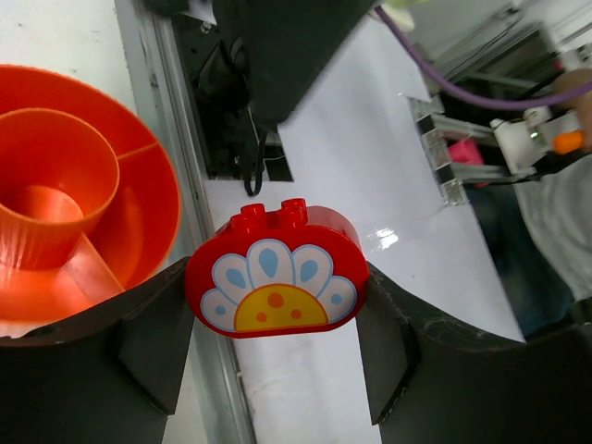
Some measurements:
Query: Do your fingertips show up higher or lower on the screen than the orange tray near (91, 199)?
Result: lower
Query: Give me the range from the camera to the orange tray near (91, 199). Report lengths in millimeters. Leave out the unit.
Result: 241
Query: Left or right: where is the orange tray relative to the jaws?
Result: left
